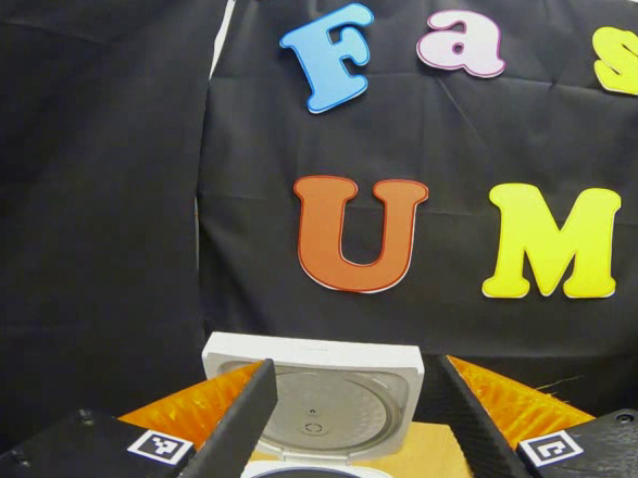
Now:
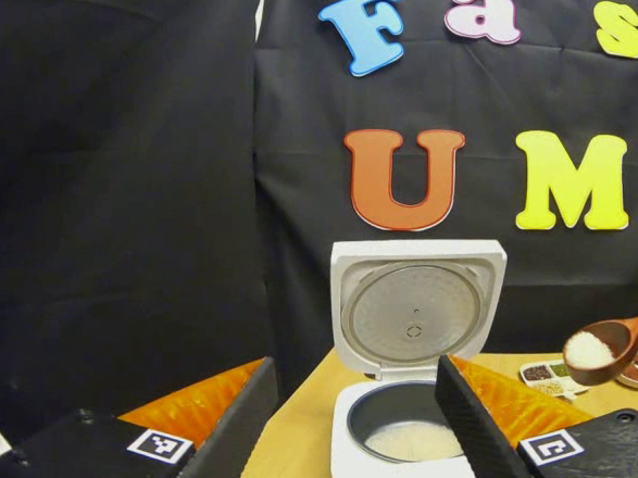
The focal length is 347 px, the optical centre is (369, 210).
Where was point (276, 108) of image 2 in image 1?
[227, 144]
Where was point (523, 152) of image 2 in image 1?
[497, 208]
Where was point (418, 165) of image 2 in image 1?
[374, 220]
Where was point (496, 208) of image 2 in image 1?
[460, 272]
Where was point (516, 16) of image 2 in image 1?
[501, 45]
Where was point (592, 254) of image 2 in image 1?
[570, 324]
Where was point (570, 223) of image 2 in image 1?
[546, 291]
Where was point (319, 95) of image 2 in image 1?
[272, 132]
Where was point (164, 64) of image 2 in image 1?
[106, 95]
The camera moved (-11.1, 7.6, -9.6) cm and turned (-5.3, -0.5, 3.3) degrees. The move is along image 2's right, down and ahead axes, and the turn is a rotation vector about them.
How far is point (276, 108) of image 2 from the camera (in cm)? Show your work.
In image 1: (227, 144)
Lens distortion: too large to triangulate
Depth ≈ 90.3 cm
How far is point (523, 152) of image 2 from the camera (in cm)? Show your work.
In image 1: (497, 208)
Lens distortion: too large to triangulate
Depth ≈ 81.4 cm
